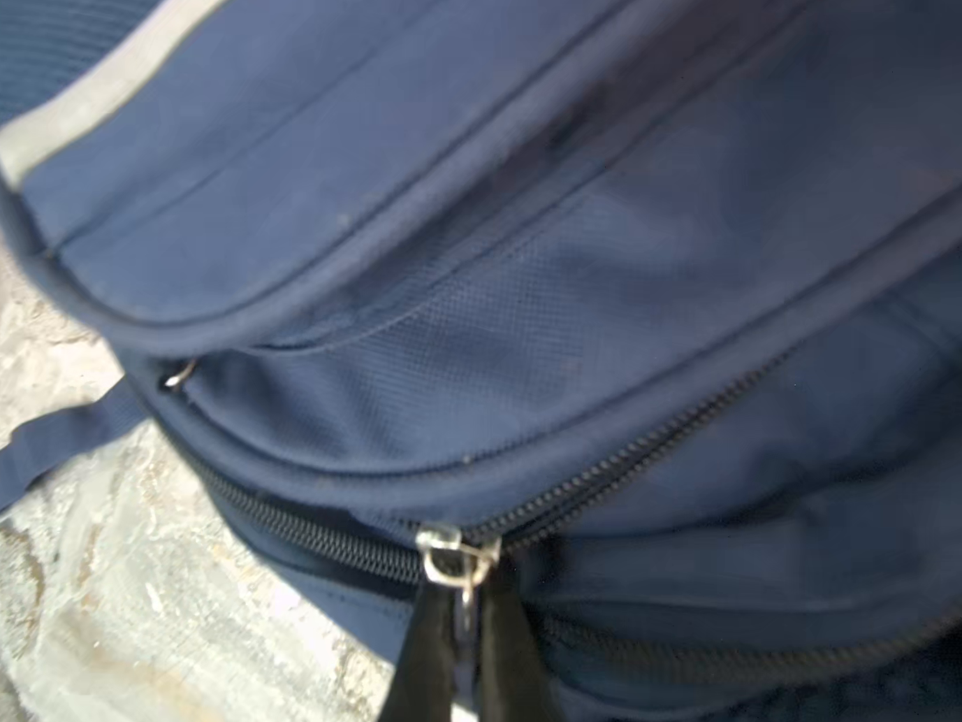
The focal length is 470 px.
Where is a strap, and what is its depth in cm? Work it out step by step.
Location: (62, 435)
Edge pixels: (17, 428), (46, 472)
Size in pixels = √((46 - 17)² + (472 - 428)²) = 53 px
Physical size ≈ 2.3 cm
Depth = focal length · physical size / size in pixels = 470 · 2.3 / 53 = 20.4 cm
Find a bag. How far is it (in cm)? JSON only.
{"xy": [607, 248], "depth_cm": 6.5}
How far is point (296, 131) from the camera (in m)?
0.062
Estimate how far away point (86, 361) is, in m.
0.210
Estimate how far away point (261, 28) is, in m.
0.061
